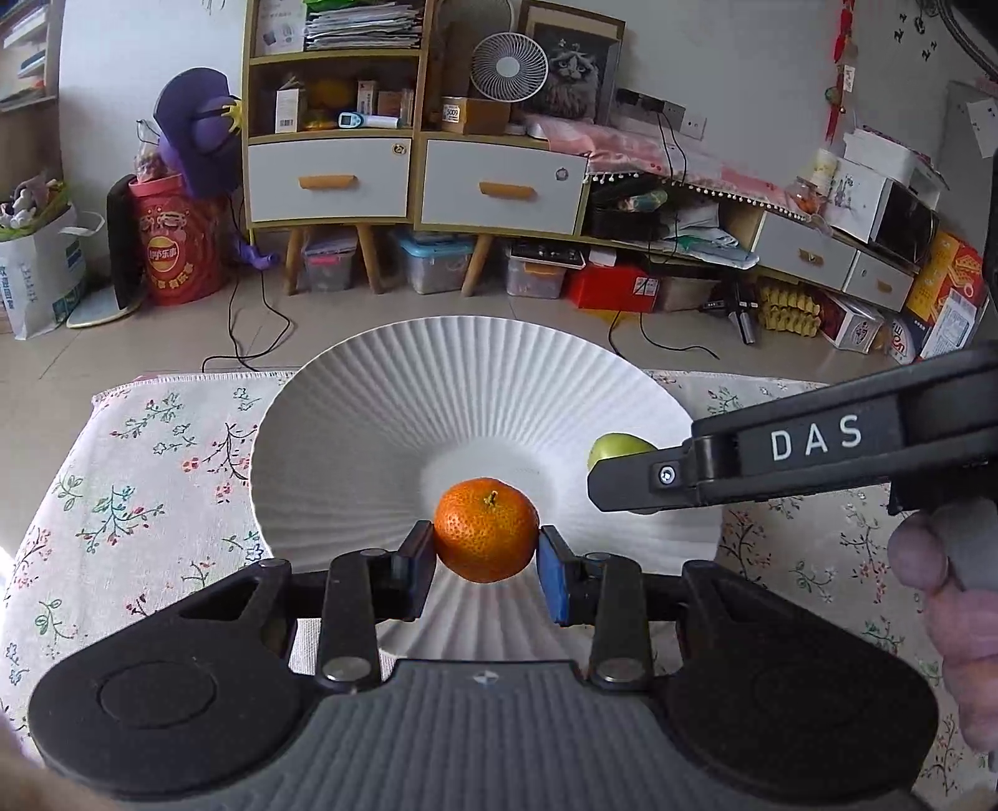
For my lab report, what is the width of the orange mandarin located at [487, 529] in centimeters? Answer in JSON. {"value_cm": 3.3}
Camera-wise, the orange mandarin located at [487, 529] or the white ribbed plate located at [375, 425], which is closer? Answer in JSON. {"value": "orange mandarin"}
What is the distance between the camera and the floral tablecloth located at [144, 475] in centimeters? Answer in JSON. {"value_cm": 20.5}
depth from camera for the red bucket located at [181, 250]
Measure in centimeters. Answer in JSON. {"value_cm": 89.6}
